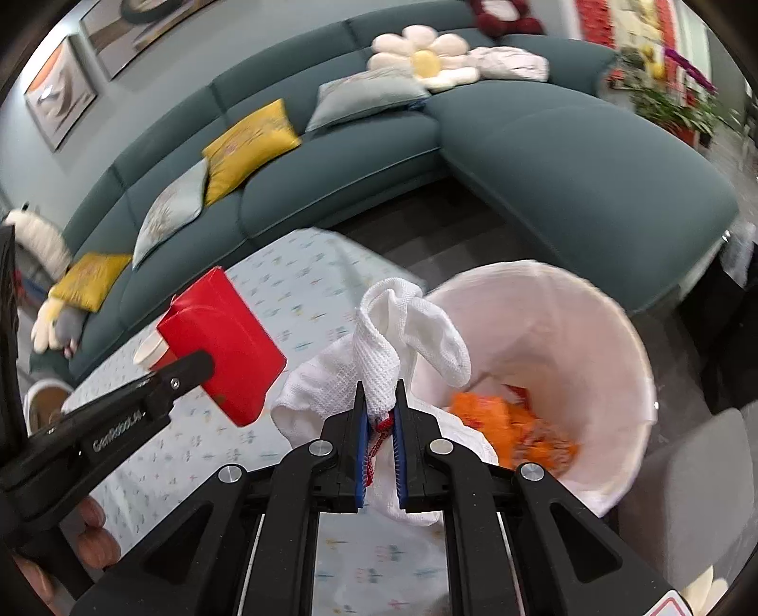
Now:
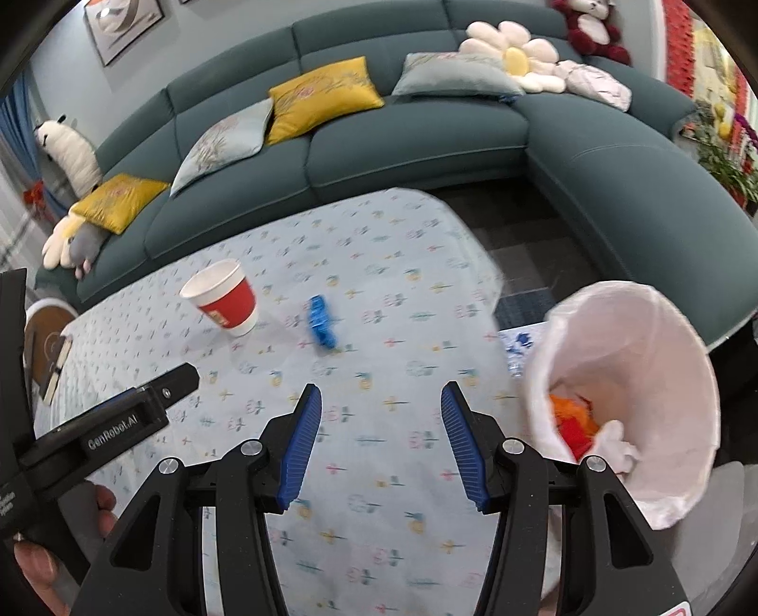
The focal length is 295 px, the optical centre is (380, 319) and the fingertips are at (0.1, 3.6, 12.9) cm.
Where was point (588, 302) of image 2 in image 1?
[454, 296]
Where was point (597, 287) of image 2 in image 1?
[459, 279]
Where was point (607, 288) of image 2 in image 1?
[471, 277]
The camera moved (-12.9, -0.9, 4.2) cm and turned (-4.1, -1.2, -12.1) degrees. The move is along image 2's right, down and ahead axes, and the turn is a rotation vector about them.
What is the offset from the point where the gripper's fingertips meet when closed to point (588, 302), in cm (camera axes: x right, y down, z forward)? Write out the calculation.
Same point in image 1: (454, 296)
Lens distortion: too large to triangulate
Depth by eye ≈ 23.9 cm
Right of the camera ≈ 20.6 cm
Down from the camera ≈ -1.7 cm
From the fingertips = (right, down, depth) − fingertips = (20.6, -1.7, 23.9) − (0.1, 3.6, 12.9) = (20.5, -5.3, 11.0) cm
Between the fingers? no
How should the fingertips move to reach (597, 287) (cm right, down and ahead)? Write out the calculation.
Same point in image 1: (459, 279)
Lens distortion: too large to triangulate
Depth by eye ≈ 23.8 cm
Right of the camera ≈ 21.9 cm
Down from the camera ≈ -3.2 cm
From the fingertips = (right, down, depth) − fingertips = (21.9, -3.2, 23.8) − (0.1, 3.6, 12.9) = (21.8, -6.8, 10.9) cm
Between the fingers? no
